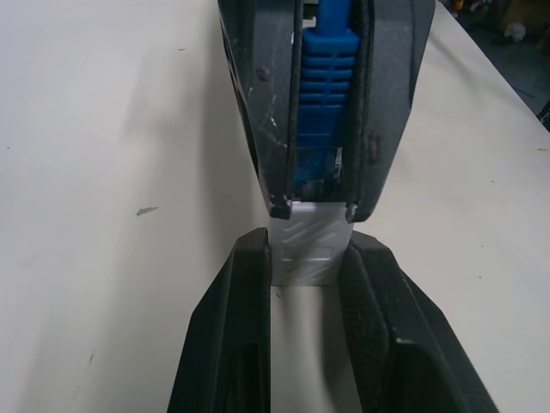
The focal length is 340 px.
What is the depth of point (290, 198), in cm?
6.4
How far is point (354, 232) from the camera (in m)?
0.090
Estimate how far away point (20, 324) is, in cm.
9.2
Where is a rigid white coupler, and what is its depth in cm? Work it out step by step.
Location: (304, 244)
Opposite edges: (269, 243), (347, 243)
Apparent size = 347 - 269 = 78 px
True size ≈ 1.9 cm
Distance from the camera = focal length · true size / apparent size = 340 · 1.9 / 78 = 8.3 cm
